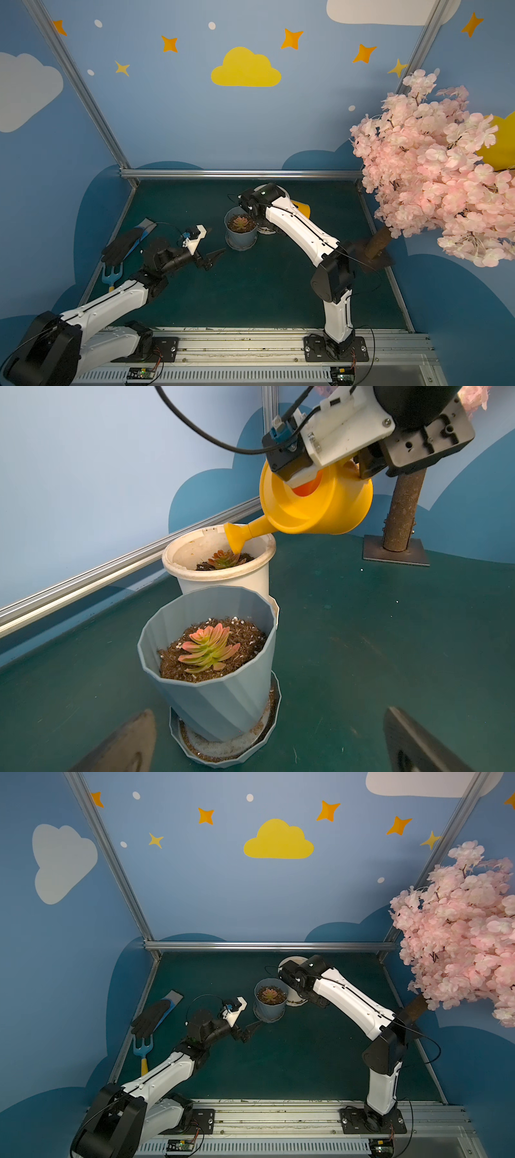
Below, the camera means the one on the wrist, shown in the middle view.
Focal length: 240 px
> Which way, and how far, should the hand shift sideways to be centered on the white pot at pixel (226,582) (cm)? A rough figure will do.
6 centimeters left, more or less.
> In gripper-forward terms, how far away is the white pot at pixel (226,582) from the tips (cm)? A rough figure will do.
I'd say 20 centimeters.
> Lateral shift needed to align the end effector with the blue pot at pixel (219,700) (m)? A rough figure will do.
Looks like 0.04 meters left.
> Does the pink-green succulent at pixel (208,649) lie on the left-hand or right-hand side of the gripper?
I'd say left.
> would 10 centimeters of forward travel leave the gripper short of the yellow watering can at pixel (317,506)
Yep
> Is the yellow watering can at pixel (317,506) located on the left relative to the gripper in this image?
Nope
